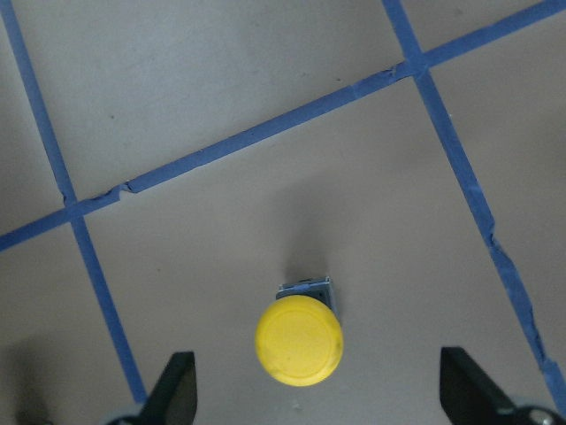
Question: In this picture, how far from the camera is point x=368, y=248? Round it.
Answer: It's 10 inches away.

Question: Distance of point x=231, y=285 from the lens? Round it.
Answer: Roughly 10 inches from the viewpoint.

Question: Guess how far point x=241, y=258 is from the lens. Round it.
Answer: About 10 inches from the camera.

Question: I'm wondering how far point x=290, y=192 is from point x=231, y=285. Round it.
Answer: That's roughly 3 inches.

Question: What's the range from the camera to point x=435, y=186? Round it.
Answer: Maybe 9 inches.

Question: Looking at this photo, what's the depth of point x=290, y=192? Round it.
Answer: Its depth is about 10 inches.

